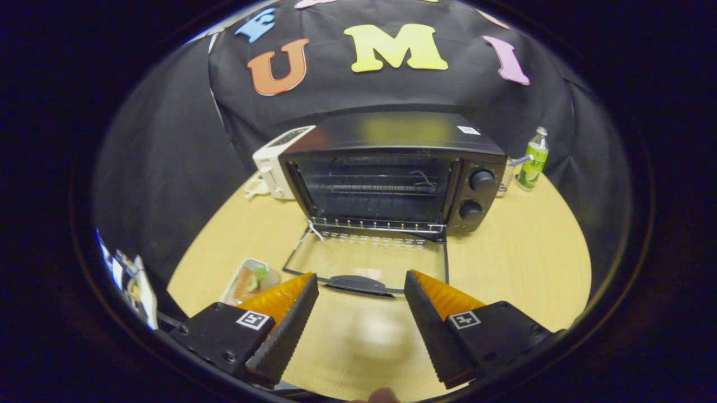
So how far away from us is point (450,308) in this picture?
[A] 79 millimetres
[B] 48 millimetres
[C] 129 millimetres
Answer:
A
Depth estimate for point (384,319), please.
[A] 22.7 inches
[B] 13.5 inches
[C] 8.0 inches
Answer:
C
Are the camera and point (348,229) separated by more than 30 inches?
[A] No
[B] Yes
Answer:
A
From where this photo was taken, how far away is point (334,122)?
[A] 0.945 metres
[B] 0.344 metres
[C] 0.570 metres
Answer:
B
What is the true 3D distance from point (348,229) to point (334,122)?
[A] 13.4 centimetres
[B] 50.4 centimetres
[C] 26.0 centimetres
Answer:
C
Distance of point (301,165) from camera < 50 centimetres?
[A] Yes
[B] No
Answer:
A
